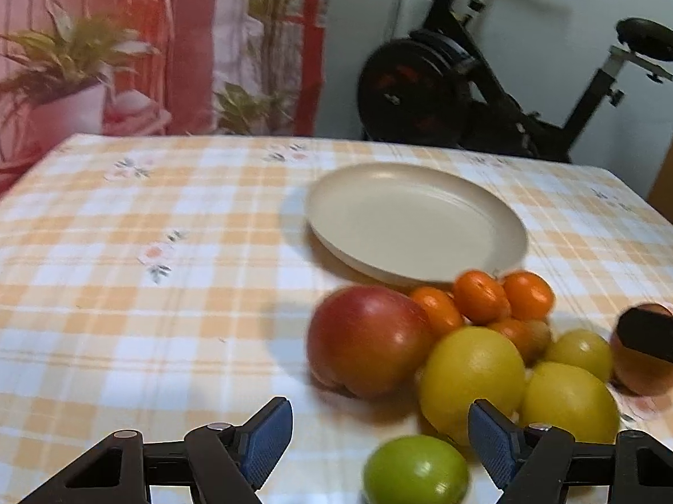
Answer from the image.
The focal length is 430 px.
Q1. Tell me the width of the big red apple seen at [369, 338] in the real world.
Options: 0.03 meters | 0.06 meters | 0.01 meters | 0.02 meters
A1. 0.06 meters

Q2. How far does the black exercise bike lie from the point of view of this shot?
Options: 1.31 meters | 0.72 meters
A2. 1.31 meters

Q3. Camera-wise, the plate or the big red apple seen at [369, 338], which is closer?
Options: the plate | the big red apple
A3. the big red apple

